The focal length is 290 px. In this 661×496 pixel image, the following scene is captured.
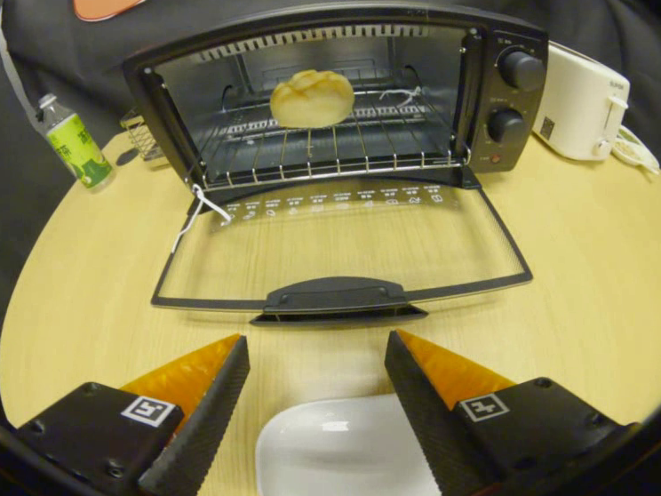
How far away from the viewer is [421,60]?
0.23 metres

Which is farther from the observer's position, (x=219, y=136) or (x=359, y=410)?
(x=219, y=136)

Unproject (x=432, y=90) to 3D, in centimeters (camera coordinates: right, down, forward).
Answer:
(10.3, -17.4, 23.3)

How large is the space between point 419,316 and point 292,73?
366 millimetres

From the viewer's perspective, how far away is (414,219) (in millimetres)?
242

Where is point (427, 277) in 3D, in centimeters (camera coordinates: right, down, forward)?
(7.3, 2.6, 20.9)

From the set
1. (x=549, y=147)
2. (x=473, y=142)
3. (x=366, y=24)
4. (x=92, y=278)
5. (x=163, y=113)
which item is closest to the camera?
(x=366, y=24)

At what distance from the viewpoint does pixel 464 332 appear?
7.10 inches

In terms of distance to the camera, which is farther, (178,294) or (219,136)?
(219,136)

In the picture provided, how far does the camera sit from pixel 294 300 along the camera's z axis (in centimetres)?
16.2

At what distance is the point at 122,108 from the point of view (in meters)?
0.46

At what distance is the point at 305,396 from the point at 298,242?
139 millimetres

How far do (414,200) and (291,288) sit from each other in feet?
0.50

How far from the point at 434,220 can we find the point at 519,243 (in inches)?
3.20

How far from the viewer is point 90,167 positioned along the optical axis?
30.5 cm

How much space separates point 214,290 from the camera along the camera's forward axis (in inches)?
8.76

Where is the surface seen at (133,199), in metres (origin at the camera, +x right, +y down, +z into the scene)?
(-0.259, -0.070, 0.316)

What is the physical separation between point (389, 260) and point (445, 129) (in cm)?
14.3

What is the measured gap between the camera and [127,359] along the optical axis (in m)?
0.19

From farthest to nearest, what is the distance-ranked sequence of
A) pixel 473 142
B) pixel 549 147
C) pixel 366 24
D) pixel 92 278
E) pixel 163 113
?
pixel 549 147 → pixel 92 278 → pixel 473 142 → pixel 163 113 → pixel 366 24

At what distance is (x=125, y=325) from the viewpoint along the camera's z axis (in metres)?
0.21

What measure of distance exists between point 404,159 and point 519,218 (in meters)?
0.13

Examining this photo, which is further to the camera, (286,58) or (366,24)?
(286,58)
